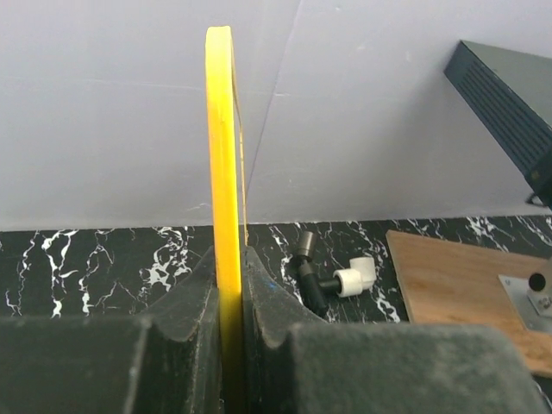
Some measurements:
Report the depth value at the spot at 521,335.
22.1 inches
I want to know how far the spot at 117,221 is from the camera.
21.2 inches
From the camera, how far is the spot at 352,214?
26.6 inches
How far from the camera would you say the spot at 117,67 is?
15.5 inches
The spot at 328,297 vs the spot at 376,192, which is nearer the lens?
The spot at 328,297
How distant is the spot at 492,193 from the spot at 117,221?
26.8 inches
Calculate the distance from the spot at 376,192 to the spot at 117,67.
17.7 inches
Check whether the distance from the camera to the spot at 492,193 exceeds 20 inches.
Yes
